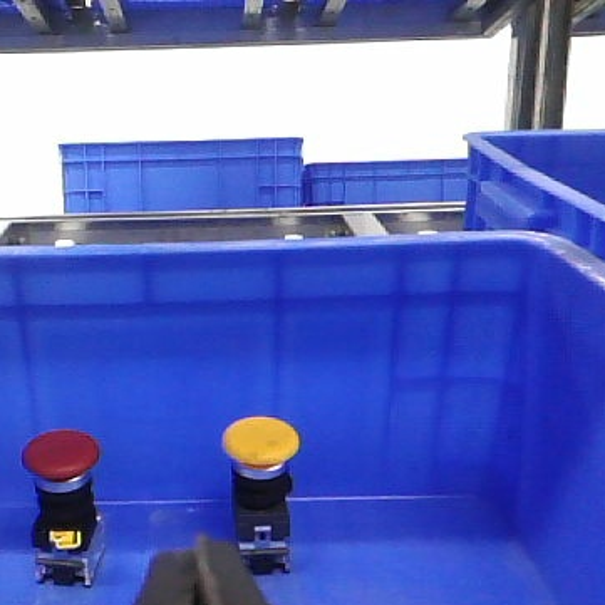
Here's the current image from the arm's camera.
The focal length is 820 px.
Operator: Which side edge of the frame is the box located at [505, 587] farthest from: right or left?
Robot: left
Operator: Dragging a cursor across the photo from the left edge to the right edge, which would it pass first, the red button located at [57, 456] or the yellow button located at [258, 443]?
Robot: the red button
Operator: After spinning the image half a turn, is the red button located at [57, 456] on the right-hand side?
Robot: yes
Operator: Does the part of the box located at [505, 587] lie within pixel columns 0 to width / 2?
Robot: no
